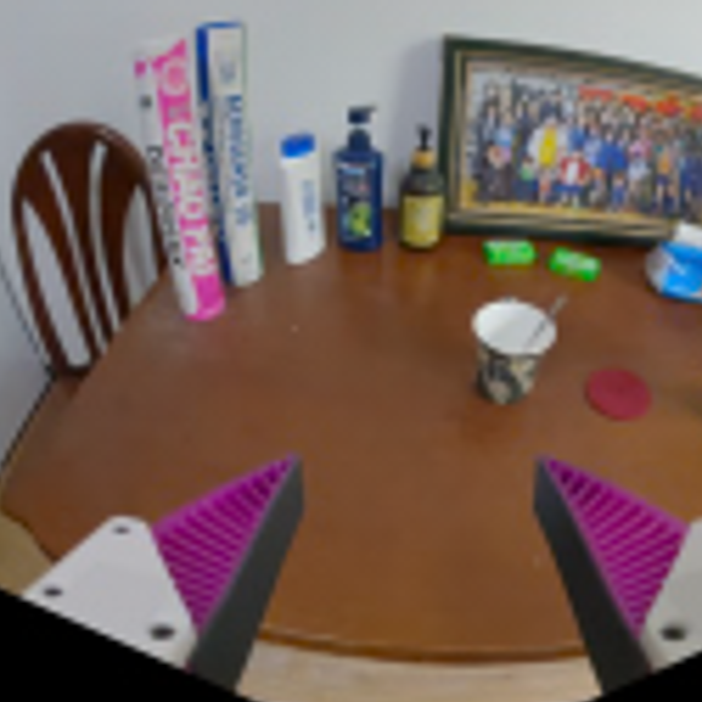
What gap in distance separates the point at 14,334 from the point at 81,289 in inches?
32.20

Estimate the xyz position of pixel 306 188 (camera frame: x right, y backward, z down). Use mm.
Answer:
(-74, -730, -248)

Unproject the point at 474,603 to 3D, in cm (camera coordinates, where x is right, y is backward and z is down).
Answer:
(10.2, -39.5, 23.5)

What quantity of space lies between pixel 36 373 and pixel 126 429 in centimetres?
149.0

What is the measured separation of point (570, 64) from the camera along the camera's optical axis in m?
0.659

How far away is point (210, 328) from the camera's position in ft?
2.275

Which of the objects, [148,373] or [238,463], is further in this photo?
[148,373]

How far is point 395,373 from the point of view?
61.8 cm

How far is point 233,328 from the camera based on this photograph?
2.279 feet

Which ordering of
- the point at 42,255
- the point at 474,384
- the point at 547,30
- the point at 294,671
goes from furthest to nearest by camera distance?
the point at 42,255
the point at 294,671
the point at 547,30
the point at 474,384

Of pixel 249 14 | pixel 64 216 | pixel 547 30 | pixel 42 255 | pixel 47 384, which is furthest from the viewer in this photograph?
pixel 47 384

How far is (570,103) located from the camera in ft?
2.319

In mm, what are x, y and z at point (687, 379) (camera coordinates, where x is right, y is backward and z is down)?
(458, -564, 55)

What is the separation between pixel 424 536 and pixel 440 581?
52mm

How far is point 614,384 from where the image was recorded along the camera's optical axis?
570mm

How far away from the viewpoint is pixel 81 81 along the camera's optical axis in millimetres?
837

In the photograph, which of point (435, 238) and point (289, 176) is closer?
point (289, 176)

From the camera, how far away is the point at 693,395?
54.1 cm

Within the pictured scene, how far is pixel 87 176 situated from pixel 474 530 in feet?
3.034

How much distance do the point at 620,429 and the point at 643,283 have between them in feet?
1.138

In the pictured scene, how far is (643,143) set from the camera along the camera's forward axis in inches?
28.09

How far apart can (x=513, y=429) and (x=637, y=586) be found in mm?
480

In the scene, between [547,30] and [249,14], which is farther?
[249,14]
